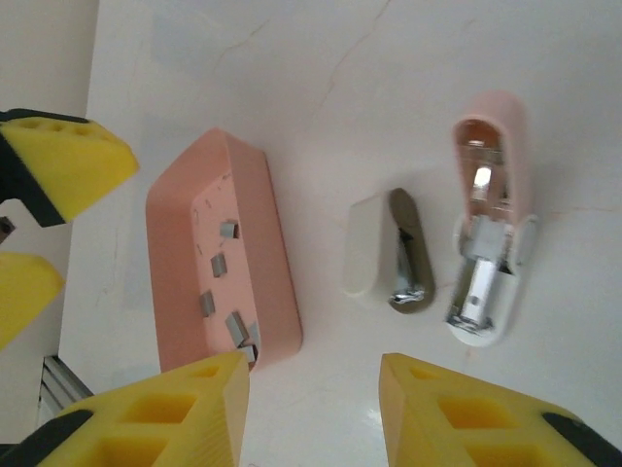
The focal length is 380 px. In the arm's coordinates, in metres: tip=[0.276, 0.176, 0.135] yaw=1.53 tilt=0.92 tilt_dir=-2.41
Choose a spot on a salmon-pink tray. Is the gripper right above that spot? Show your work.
Salmon-pink tray: pixel (277, 263)
Spot straight below the gripper: (475, 332)
Offset right in the picture: about -0.133 m
Offset up in the picture: about 0.037 m
Picture right, in the arm's axes = (cos(yaw), sin(yaw)) = (cos(1.53), sin(1.53)) = (0.041, 0.999)
Picture up, in the arm's axes = (-sin(yaw), cos(yaw)) = (-0.999, 0.041)
Move = offset right * picture right + offset up * picture up = -0.133 * (0.041, 0.999) + 0.037 * (-0.999, 0.041) = (-0.042, -0.131) m
New position = tip + move = (0.276, 0.176) + (-0.042, -0.131) = (0.234, 0.045) m
Length of the move = sqrt((-0.042)^2 + (-0.131)^2) = 0.138 m
Lined up (within 0.02 m)? 0.138 >= 0.02, so no
